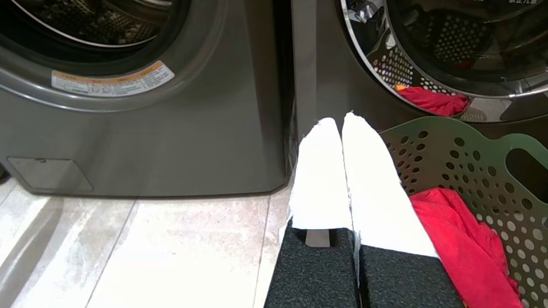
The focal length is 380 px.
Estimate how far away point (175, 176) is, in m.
0.844
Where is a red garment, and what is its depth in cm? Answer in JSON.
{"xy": [440, 104], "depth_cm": 66.4}
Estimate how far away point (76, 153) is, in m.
0.786
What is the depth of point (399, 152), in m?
0.695
